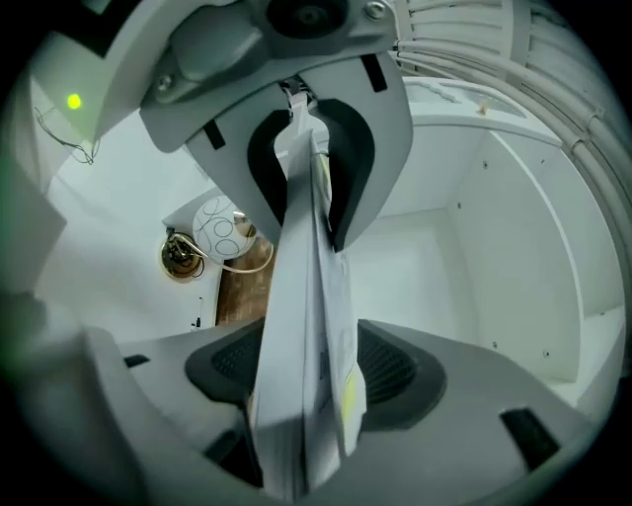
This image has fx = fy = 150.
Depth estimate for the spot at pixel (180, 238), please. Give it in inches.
14.3 in.
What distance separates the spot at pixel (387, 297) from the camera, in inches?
11.4 in.
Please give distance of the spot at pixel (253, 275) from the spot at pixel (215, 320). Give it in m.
0.237 m.
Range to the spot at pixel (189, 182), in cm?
43.1 cm.
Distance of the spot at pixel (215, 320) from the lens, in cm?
47.0 cm.
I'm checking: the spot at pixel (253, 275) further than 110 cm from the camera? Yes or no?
No.
